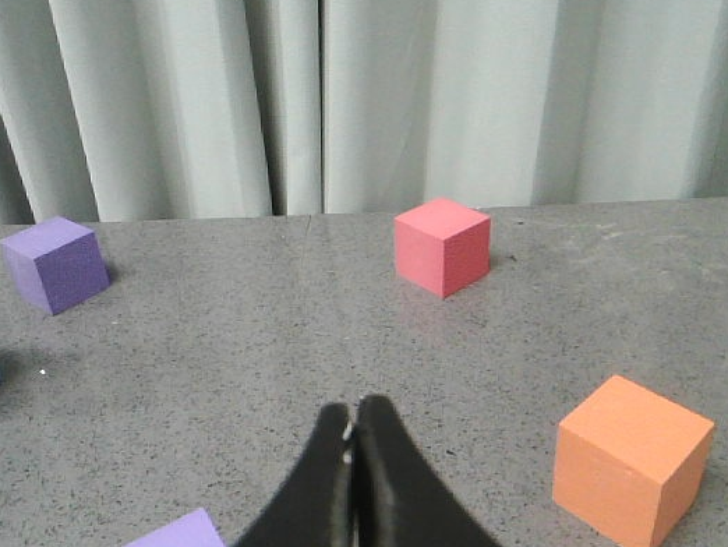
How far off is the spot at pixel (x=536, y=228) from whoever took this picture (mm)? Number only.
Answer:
711
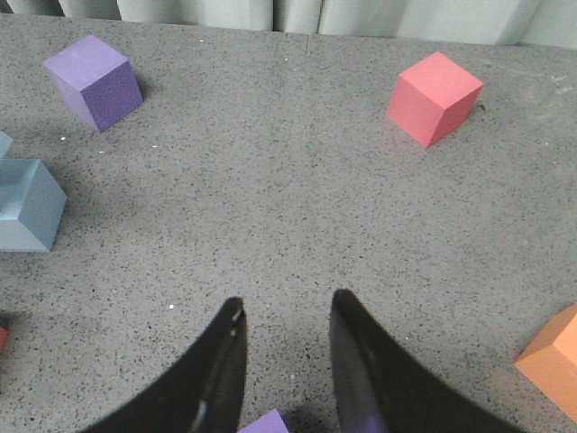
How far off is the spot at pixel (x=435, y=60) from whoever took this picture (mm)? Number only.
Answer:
465
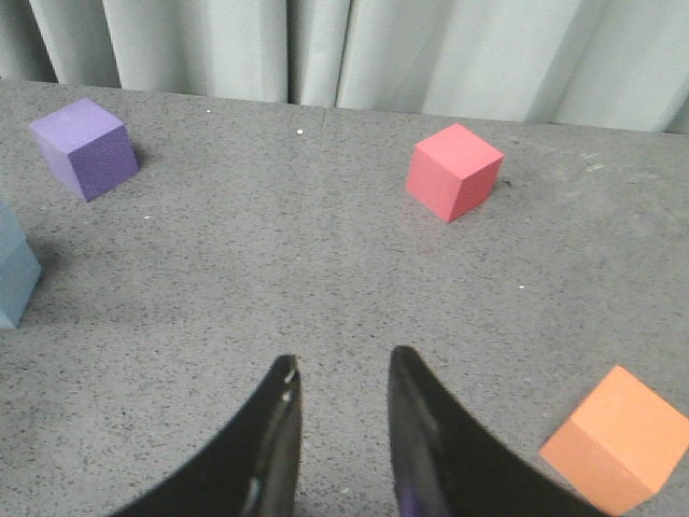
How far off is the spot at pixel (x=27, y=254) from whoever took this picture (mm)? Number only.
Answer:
429
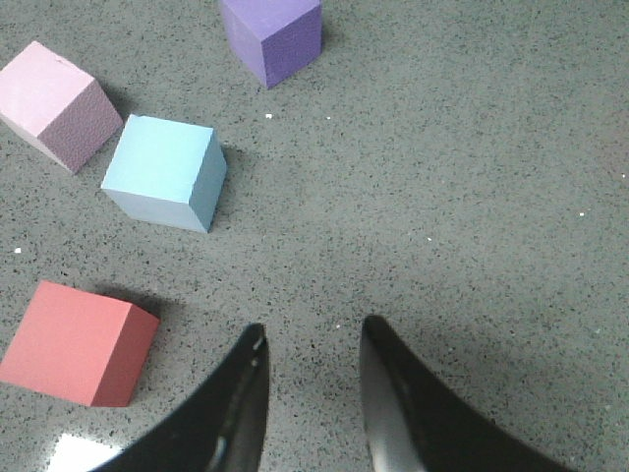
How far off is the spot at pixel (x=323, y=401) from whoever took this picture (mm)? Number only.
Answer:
335
